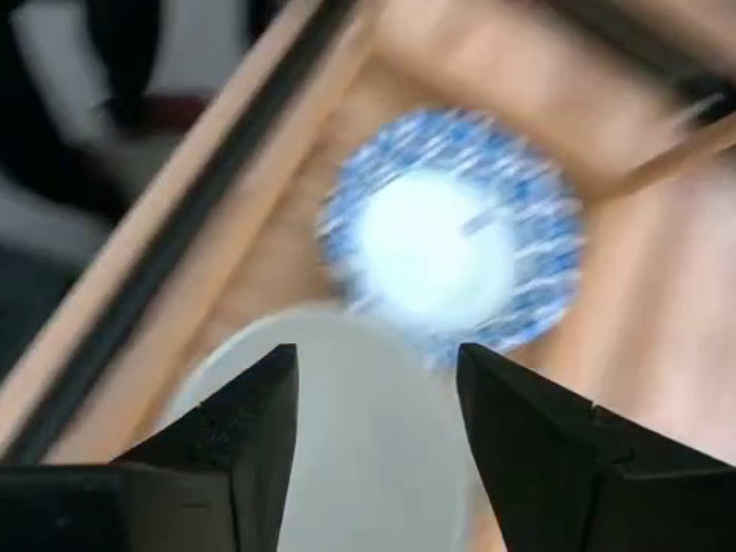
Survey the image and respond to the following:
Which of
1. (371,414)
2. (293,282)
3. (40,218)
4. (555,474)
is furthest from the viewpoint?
(40,218)

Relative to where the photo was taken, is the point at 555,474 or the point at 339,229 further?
the point at 339,229

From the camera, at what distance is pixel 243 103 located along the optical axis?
1.140 feet

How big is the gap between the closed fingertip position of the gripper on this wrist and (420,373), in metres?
0.134

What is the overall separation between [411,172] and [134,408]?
259mm

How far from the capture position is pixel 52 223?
3.371 ft

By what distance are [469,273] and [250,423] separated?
0.334m

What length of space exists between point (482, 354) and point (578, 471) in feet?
0.120

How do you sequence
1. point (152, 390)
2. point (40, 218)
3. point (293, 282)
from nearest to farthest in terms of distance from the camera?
point (152, 390)
point (293, 282)
point (40, 218)

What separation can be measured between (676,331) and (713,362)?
0.039 meters

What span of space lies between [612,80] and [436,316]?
27.0 centimetres

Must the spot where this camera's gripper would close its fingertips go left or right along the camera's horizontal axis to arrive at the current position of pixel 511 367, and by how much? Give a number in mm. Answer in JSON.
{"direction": "right", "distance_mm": 24}

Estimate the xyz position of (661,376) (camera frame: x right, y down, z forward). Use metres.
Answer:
(0.230, 0.079, 0.404)

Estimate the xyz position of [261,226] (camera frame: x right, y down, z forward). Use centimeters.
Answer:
(-7.9, -3.7, 36.1)

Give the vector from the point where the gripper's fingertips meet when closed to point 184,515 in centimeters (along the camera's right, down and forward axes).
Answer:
(-2.0, 0.2, -6.5)

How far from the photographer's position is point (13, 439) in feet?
0.893

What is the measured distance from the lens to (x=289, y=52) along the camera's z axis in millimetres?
369

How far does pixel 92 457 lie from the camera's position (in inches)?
11.54

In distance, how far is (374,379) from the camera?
23.9 cm

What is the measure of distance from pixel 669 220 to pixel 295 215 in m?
0.318

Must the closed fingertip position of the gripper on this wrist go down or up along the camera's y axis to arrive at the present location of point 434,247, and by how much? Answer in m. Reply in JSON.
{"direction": "up", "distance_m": 0.042}

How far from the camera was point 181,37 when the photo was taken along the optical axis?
1.163 metres

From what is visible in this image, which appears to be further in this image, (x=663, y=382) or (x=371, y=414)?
(x=663, y=382)

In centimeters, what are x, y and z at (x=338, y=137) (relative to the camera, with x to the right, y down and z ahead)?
(-2.4, -10.9, 39.0)

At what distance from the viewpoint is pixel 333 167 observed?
15.14 inches

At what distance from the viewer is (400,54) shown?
0.401 m
